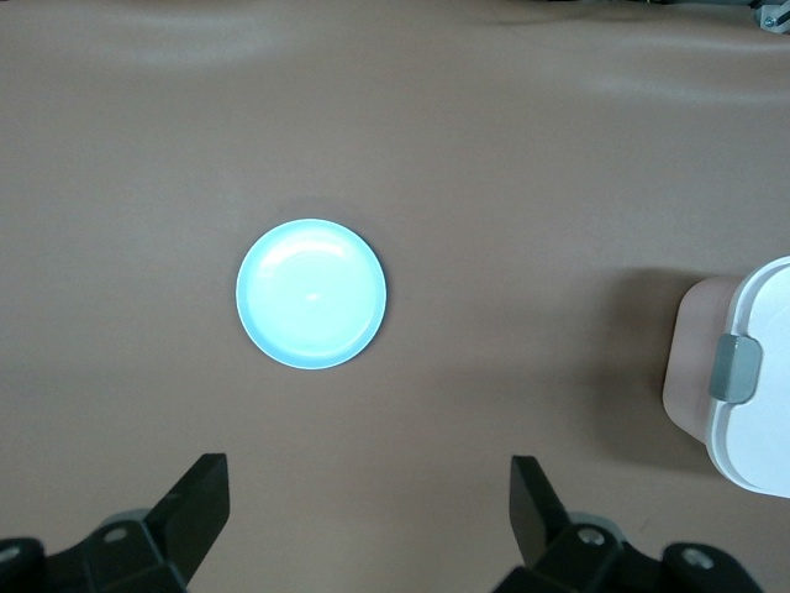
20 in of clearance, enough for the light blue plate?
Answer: Yes.
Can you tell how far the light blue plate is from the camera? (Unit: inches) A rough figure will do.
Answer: Approx. 24 in.
